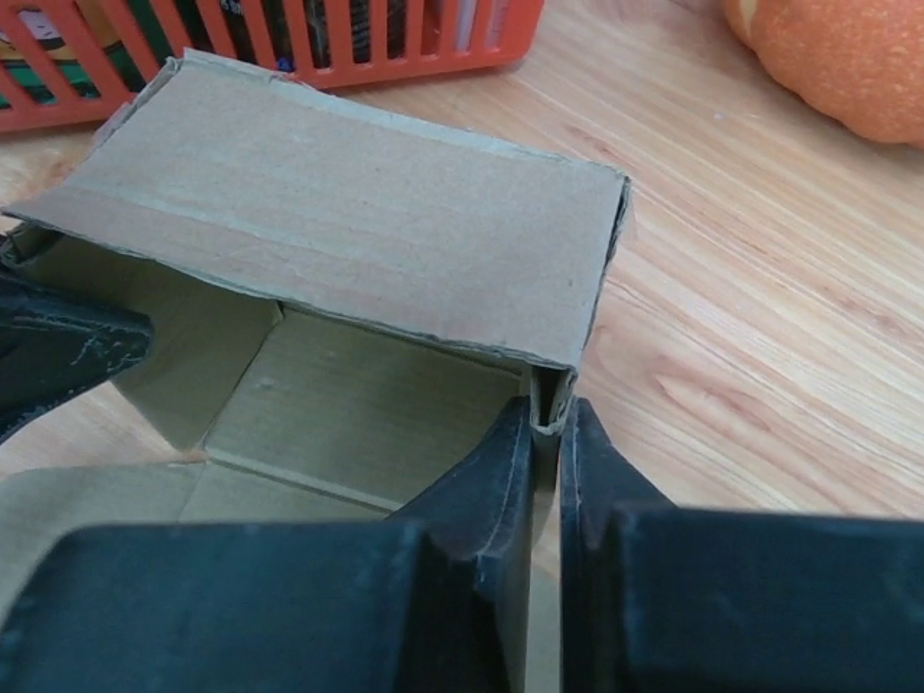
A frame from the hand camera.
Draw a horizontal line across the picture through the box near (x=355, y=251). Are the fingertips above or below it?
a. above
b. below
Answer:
b. below
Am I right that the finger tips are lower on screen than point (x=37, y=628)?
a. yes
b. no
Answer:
b. no
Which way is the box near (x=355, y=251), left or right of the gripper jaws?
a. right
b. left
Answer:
b. left
